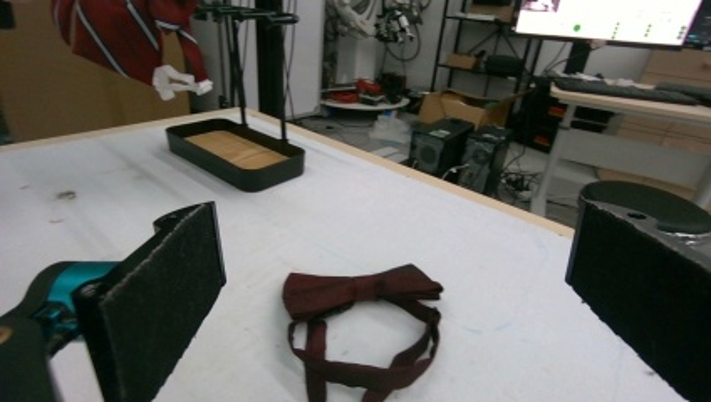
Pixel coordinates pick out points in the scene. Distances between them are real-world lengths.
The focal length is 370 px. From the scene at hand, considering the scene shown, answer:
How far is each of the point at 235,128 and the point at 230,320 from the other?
1.236 feet

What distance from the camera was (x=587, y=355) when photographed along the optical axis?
0.26m

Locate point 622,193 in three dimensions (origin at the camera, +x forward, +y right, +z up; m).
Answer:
(1.073, 0.792, 0.019)

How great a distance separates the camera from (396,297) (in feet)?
0.91

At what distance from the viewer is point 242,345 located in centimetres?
24.1

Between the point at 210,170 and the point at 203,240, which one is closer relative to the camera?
the point at 203,240

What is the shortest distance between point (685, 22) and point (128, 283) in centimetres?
183.1

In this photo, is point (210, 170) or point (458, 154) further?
point (458, 154)

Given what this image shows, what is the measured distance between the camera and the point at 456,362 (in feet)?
0.80

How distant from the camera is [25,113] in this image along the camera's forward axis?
1.50 m

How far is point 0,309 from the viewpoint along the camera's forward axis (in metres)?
0.25

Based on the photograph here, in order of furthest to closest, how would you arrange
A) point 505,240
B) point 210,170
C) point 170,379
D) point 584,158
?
1. point 584,158
2. point 210,170
3. point 505,240
4. point 170,379

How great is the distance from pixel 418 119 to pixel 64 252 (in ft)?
8.98

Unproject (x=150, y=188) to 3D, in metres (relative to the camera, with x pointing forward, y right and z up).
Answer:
(0.418, -0.237, 0.013)

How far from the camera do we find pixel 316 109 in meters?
2.69

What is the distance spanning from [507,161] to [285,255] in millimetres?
2321

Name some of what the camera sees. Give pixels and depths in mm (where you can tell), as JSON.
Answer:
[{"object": "dark maroon bow tie", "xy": [361, 297]}, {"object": "red striped necktie", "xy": [126, 34], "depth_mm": 290}, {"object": "white bench", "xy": [403, 208], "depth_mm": 425}, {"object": "shallow black tray", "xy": [238, 176], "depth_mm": 421}]

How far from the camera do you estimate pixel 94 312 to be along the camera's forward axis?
0.164 ft
